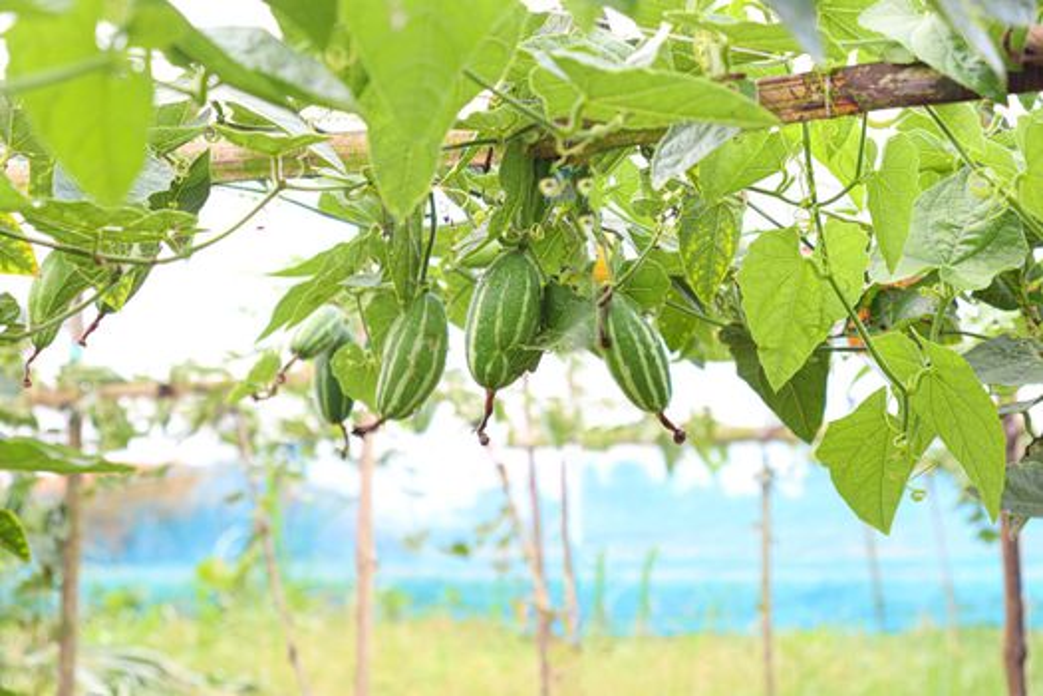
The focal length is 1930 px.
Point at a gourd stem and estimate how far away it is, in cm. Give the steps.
Position in the image: (841, 291)
Edge pixels: (801, 124), (904, 430)
Span in pixels = √((904 - 801)² + (430 - 124)²) = 323 px
Physical span ≈ 18.7 cm
Depth = focal length · physical span / span in pixels = 1930 · 18.7 / 323 = 111.7 cm
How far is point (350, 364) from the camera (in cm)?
125.8
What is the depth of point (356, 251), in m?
1.177
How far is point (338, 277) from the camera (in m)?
1.191
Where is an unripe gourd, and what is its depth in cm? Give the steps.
Position in the image: (503, 327)
Edge pixels: (481, 442), (517, 251)
Span in pixels = √((517 - 481)² + (442 - 251)²) = 194 px
Physical span ≈ 10.9 cm
Depth = focal length · physical span / span in pixels = 1930 · 10.9 / 194 = 108.4 cm
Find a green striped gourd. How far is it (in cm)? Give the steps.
Position in the image: (638, 360)
Edge pixels: (612, 297), (678, 442)
Span in pixels = √((678 - 612)² + (442 - 297)²) = 159 px
Physical span ≈ 8.9 cm
Depth = focal length · physical span / span in pixels = 1930 · 8.9 / 159 = 108.0 cm
